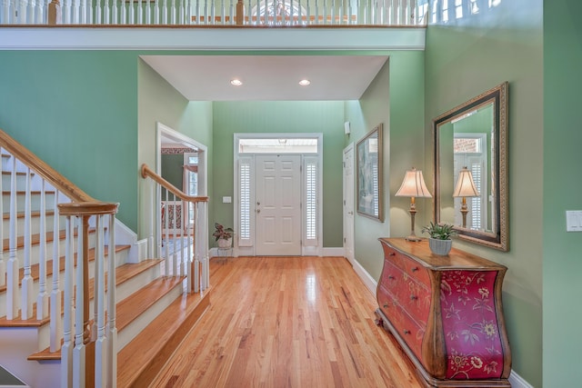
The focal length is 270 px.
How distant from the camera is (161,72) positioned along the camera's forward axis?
9.98 ft

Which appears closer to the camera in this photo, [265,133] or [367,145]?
[367,145]

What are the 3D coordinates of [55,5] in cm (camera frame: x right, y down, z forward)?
(-241, -192, 274)

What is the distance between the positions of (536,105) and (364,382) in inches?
76.5

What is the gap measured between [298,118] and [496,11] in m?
3.43

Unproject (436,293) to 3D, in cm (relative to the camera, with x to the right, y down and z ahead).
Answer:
(89, 61, 165)

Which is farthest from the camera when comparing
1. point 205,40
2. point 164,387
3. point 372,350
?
point 205,40

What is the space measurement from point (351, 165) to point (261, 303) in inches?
102

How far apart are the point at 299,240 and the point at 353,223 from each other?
3.83 feet

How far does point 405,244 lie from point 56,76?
3.73 meters

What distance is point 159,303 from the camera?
229 cm

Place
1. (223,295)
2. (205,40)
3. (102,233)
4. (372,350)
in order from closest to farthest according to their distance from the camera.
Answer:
(102,233)
(372,350)
(205,40)
(223,295)

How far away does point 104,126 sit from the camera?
2719mm

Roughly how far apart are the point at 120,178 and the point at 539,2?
3.45 m

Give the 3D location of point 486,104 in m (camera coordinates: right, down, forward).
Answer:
(1.32, -0.61, 1.81)

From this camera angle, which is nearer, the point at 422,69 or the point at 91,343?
the point at 91,343

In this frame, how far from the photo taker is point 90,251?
2.37 metres

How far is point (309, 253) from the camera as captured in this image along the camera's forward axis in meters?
5.04

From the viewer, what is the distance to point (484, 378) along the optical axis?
161cm

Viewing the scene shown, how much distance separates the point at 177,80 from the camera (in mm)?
3232

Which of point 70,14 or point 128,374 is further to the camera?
point 70,14

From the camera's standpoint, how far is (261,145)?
5.09 m

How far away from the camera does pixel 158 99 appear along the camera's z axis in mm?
3082
